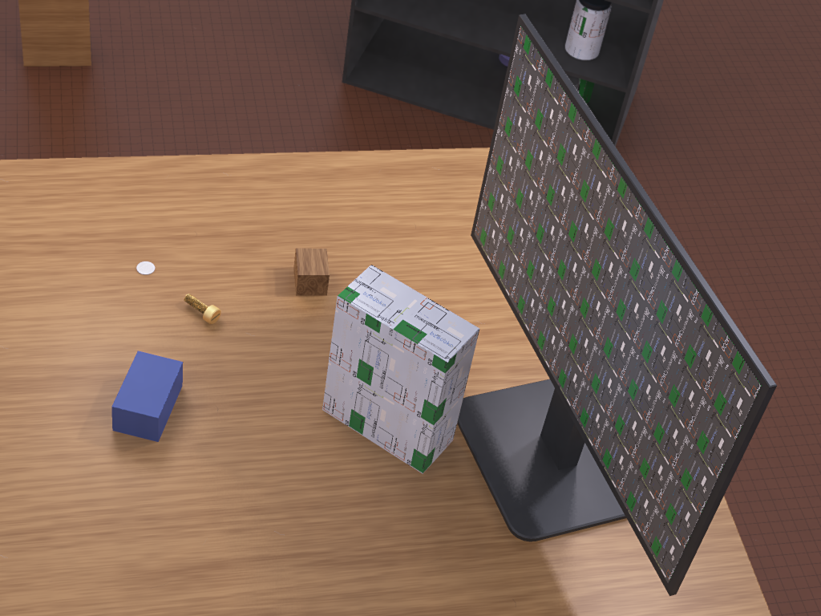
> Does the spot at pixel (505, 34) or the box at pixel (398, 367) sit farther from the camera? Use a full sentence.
Given the spot at pixel (505, 34) and the box at pixel (398, 367), the farther one from the lens is the spot at pixel (505, 34).
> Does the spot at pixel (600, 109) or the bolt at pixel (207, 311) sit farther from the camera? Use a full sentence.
Given the spot at pixel (600, 109) and the bolt at pixel (207, 311), the farther one from the lens is the spot at pixel (600, 109).
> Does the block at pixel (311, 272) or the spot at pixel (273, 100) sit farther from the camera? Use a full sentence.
Given the block at pixel (311, 272) and the spot at pixel (273, 100), the farther one from the lens is the spot at pixel (273, 100).
